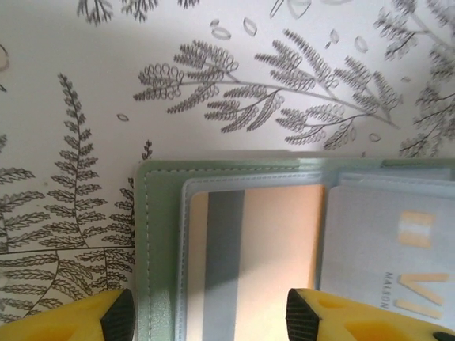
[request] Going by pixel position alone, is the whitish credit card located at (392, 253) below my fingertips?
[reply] no
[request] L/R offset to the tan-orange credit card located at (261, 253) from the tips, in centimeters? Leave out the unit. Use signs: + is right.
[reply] 1.9
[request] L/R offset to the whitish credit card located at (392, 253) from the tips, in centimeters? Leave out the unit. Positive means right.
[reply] 6.4
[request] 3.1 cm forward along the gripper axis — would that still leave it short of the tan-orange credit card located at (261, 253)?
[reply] no
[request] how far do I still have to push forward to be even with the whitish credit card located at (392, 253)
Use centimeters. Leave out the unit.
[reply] 1.7
